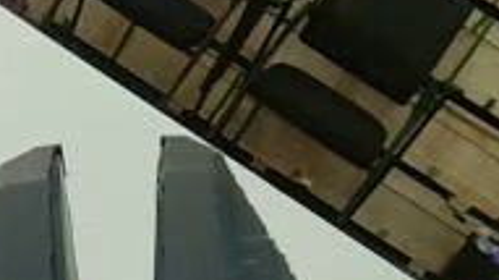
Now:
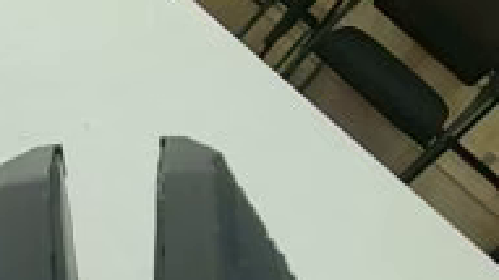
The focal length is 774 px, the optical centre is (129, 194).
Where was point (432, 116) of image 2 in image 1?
[371, 139]
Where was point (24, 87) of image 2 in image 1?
out of view
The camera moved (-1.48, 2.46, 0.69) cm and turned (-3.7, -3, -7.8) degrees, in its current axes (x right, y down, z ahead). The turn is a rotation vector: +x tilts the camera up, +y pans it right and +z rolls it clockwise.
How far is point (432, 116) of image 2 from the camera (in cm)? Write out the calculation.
In image 1: (371, 139)
Lens distortion: small
With the camera's turn undone = (371, 139) rotated by (3.7, 3, 7.8) degrees = (426, 124)
Shift in y = 124 - 116 = 8 px, too small to triangulate
Estimated depth ≈ 241.2 cm
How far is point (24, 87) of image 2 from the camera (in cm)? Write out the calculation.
In image 1: out of view, so can't triangulate
Estimated depth ≈ 39.0 cm
